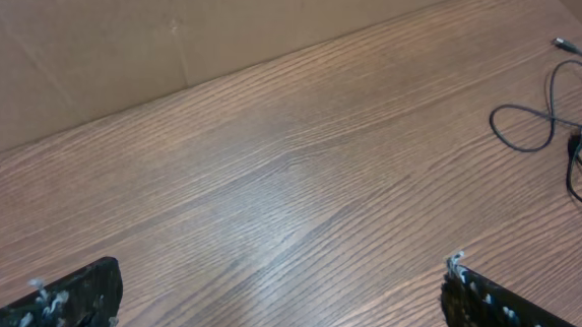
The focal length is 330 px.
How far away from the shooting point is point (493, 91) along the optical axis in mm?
555

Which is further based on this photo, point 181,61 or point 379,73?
point 379,73

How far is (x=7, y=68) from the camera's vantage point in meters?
0.327

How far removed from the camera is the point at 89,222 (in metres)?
0.405

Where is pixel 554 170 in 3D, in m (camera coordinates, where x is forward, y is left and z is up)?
(0.515, -0.410, -0.010)

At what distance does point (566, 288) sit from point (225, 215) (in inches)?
18.48

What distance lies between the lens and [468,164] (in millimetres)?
500

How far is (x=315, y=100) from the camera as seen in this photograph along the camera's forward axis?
1.664ft

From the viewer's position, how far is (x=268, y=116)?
48.7 centimetres

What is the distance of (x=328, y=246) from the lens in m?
0.431

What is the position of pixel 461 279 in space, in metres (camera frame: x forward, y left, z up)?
(0.088, -0.045, -0.031)

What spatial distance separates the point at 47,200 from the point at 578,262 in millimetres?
718

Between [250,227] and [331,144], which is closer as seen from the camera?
[250,227]

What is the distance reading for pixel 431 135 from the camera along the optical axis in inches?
20.07

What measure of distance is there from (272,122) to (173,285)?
254 mm

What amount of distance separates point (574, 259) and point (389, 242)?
0.270m

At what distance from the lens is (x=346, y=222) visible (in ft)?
1.459

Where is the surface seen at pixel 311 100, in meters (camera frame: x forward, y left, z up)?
(0.506, -0.031, 0.097)

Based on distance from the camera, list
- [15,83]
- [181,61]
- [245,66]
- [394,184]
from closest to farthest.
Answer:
[15,83] < [181,61] < [394,184] < [245,66]

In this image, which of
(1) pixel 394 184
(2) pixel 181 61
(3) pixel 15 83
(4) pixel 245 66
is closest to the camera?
(3) pixel 15 83

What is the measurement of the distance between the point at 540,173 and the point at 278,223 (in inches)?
16.29

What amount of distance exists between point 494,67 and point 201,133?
508mm

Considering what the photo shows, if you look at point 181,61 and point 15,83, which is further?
point 181,61
